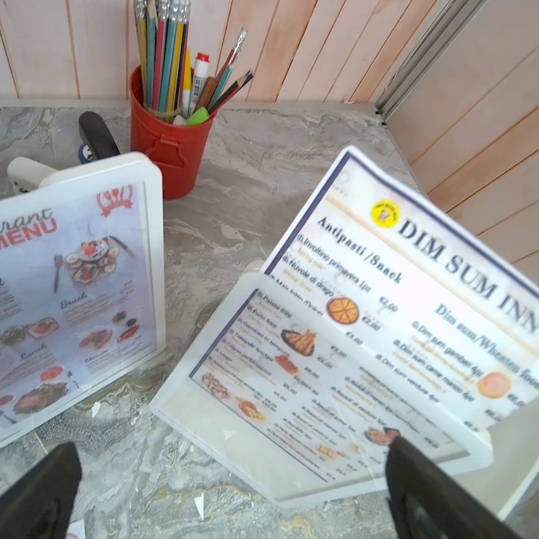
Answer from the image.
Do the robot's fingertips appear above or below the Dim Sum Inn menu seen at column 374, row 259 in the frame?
Below.

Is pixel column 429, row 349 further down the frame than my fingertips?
No.

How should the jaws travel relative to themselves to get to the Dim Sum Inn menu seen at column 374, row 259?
Right by 6.6 centimetres, then up by 2.8 centimetres, then forward by 7.0 centimetres.

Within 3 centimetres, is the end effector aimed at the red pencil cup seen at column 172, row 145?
No.

